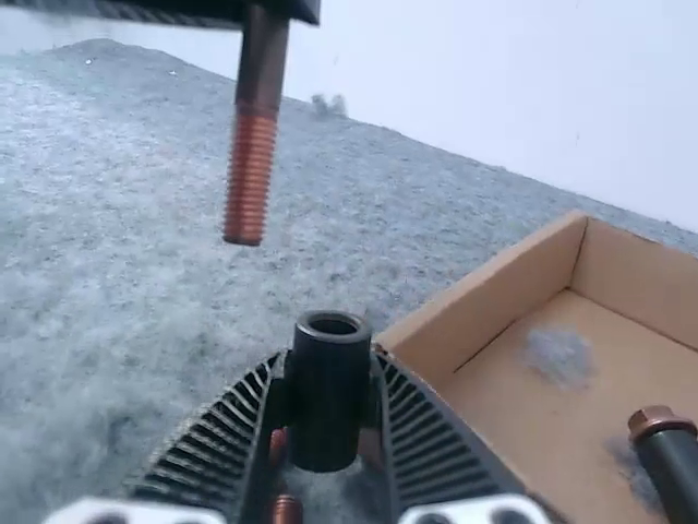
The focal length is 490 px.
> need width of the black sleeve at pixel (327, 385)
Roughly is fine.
2cm.
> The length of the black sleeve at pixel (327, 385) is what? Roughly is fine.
4cm.
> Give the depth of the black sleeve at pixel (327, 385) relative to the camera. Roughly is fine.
11cm.
